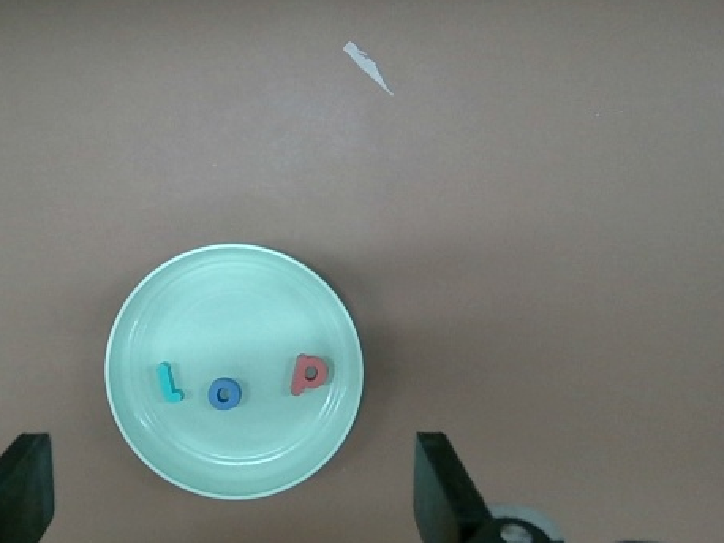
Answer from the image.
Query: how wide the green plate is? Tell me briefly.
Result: Best guess: 19.7 centimeters.
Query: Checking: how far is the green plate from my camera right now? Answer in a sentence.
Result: I'd say 48.7 centimeters.
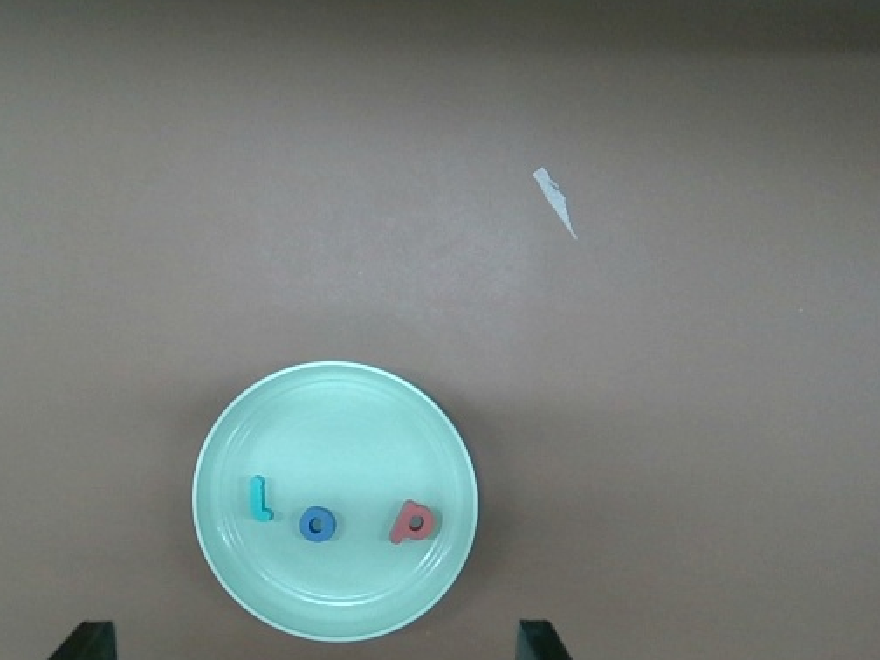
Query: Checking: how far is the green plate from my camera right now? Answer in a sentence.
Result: I'd say 48.3 centimeters.
